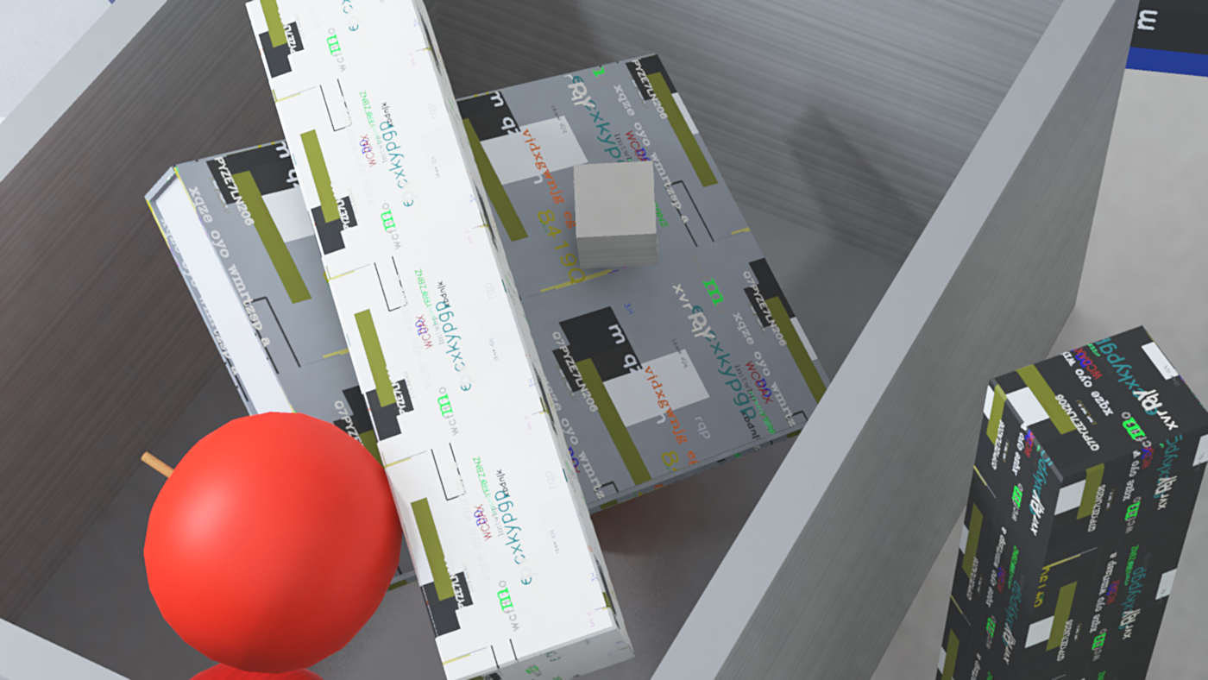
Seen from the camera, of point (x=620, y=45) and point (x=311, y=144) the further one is point (x=620, y=45).
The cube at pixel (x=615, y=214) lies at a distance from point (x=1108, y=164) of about 272 mm.
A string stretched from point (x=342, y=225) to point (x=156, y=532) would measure 96 mm.
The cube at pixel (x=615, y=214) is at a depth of 806 mm.
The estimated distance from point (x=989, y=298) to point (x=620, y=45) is 209 mm.
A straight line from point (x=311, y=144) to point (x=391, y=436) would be 85 mm long.
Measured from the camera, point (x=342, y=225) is 726 mm away.
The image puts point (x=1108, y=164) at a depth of 1008 mm.
